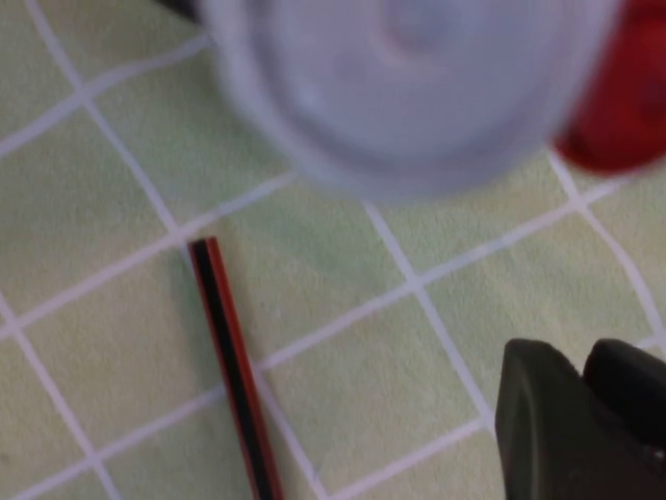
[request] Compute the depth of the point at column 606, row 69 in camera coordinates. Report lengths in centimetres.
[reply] About 16 centimetres.
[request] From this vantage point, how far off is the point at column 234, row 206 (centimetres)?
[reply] Its depth is about 16 centimetres.
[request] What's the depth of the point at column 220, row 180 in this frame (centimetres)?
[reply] Somewhere near 16 centimetres.
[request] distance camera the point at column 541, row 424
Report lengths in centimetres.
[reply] 8 centimetres, roughly.
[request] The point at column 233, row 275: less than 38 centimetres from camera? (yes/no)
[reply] Yes
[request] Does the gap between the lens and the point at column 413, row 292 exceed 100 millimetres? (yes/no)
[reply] Yes
